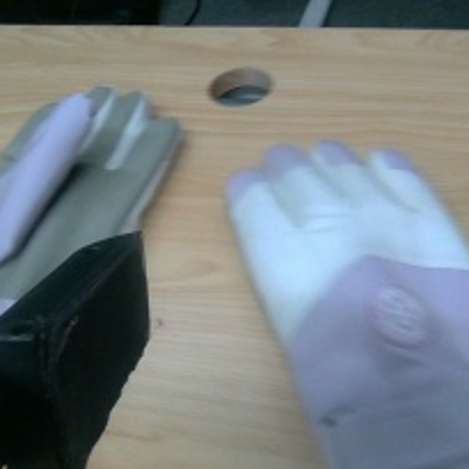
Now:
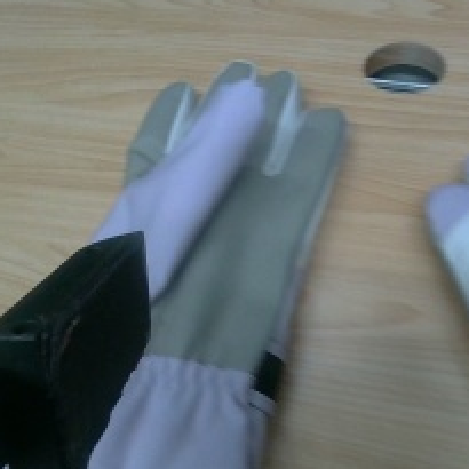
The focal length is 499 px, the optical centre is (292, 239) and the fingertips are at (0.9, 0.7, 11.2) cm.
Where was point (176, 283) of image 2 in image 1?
[20, 253]
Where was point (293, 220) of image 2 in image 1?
[122, 203]
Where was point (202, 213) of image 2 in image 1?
[39, 199]
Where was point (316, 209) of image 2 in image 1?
[144, 194]
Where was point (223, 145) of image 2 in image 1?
[55, 146]
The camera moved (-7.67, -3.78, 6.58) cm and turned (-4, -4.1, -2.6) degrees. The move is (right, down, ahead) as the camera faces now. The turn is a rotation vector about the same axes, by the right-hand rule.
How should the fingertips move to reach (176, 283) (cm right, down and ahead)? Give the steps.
Match in image 1: (20, 253)
Lens distortion: small
Corrected for the turn = (20, 253) rotated by (4, 4.1, 2.6) degrees = (65, 207)
Disparity in x = 65 - 176 = -111 px
Pixels from centre = 65 - 292 = -227 px
Depth = (focal length × move right - pixels from centre × move ahead) / disparity = (499 × (-7.67) - (-227) × 6.58) / (-111) = (-3827.33 - (-1493.66)) / (-111) = -2333.67 / (-111) = 21.0 cm
Right of the camera = (x - centre x) × depth / focal length = (176 - 292) × 21.0 / 499 = -4.9 cm
Down from the camera = (y - centre y) × depth / focal length = (283 - 239) × 21.0 / 499 = 1.9 cm
From the fingertips = (right, down, depth) - fingertips = (-4.9, 1.9, 21.0) - (0.9, 0.7, 11.2) = (-5.8, 1.2, 9.8) cm
Between the fingers? no
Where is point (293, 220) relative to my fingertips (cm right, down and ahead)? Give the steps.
Match in image 1: (122, 203)
Lens distortion: small
Corrected for the turn = (122, 203) rotated by (4, 4.1, 2.6) degrees = (162, 162)
Disparity in x = 162 - 293 = -131 px
Pixels from centre = 162 - 292 = -130 px
Depth = (focal length × move right - pixels from centre × move ahead) / disparity = (499 × (-7.67) - (-130) × 6.58) / (-131) = (-3827.33 - (-855.4)) / (-131) = -2971.93 / (-131) = 22.7 cm
Right of the camera = (x - centre x) × depth / focal length = (293 - 292) × 22.7 / 499 = 0.0 cm
Down from the camera = (y - centre y) × depth / focal length = (220 - 239) × 22.7 / 499 = -0.9 cm
From the fingertips = (right, down, depth) - fingertips = (0.0, -0.9, 22.7) - (0.9, 0.7, 11.2) = (-0.9, -1.6, 11.5) cm
Between the fingers? no
